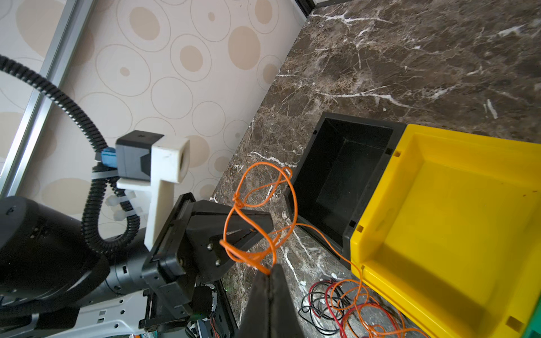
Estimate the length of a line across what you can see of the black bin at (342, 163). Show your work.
Real size ≈ 11.4 cm
Edges: (301, 159), (374, 190)
Size in pixels = √((374 − 301)² + (190 − 159)²) = 79 px
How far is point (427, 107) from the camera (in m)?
0.274
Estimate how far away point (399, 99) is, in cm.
30.4
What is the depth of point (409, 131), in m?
0.208
